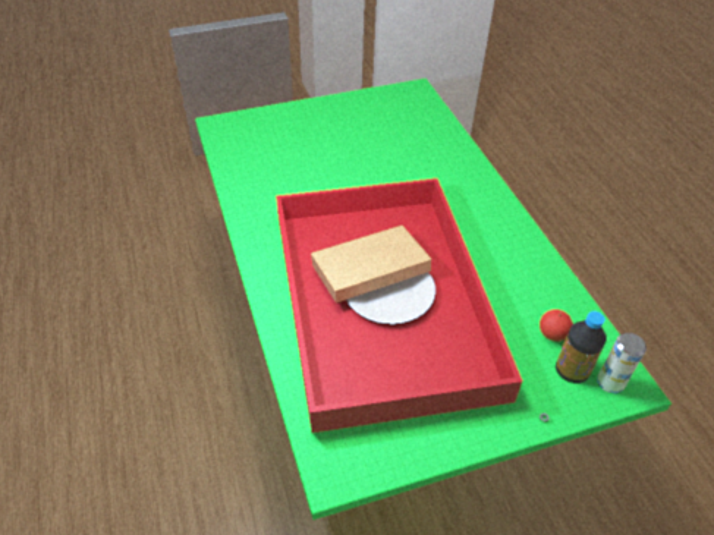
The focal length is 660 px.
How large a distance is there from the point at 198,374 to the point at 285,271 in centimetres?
94.6

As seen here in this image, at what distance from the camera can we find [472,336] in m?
1.399

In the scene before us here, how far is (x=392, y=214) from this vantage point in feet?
5.423

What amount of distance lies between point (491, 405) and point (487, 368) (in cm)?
8.5

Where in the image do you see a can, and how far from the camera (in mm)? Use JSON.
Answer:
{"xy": [620, 362], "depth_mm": 1243}

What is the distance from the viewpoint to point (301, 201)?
1599mm

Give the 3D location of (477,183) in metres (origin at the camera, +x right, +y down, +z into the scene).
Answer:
(0.314, -0.218, 1.745)

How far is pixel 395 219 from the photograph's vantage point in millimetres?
1642

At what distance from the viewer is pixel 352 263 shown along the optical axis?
57.07 inches

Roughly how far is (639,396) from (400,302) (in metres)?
0.510

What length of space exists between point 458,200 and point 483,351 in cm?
47.4

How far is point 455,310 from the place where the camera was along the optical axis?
1448mm

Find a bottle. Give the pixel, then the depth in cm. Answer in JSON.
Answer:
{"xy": [581, 349], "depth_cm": 125.2}

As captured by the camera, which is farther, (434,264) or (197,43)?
(197,43)

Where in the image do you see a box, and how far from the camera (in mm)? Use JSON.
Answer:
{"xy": [370, 263], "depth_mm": 1447}

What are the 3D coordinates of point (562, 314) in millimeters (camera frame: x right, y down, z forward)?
(421, 96, 1370)

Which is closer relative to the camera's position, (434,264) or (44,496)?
(434,264)

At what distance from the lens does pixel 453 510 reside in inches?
78.36

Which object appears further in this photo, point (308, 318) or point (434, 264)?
point (434, 264)

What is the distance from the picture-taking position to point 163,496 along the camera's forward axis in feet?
6.550
